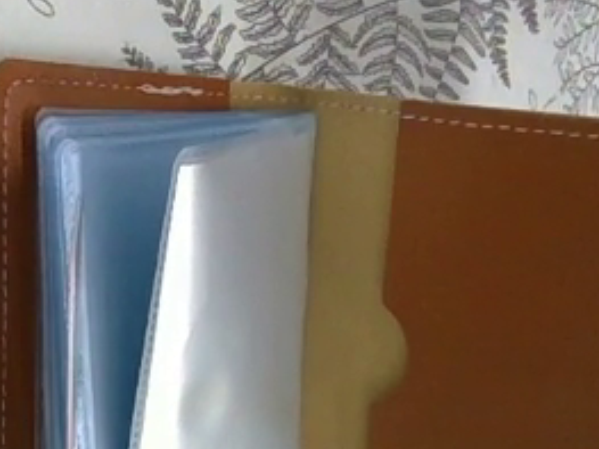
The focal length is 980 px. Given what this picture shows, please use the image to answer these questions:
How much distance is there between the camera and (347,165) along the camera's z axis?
192mm

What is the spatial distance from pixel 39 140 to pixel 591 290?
10.2 centimetres

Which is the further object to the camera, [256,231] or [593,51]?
[593,51]

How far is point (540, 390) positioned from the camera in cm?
19.7

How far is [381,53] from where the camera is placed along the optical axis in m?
0.251

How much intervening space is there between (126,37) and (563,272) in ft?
0.304

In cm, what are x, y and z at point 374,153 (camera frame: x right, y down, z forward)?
(1.3, -1.2, 19.1)

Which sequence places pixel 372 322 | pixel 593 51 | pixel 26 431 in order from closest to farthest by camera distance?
1. pixel 26 431
2. pixel 372 322
3. pixel 593 51

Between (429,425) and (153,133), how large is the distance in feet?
0.278

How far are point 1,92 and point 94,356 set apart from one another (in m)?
0.048

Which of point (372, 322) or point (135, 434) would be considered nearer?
point (135, 434)

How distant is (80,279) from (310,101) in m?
0.059

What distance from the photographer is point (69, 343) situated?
0.154 m

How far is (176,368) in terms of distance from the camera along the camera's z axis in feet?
0.566

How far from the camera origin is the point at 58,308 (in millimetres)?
154

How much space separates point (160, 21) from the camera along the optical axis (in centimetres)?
20.1

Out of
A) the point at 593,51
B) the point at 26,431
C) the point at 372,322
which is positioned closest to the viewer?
the point at 26,431

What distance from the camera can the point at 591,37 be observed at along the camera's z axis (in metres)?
0.319

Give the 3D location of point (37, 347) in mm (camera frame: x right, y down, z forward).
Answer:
(-45, 21, 165)

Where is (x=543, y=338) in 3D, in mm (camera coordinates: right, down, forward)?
(44, 22, 194)

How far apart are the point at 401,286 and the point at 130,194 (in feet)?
0.200

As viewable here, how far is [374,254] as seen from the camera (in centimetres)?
19.6
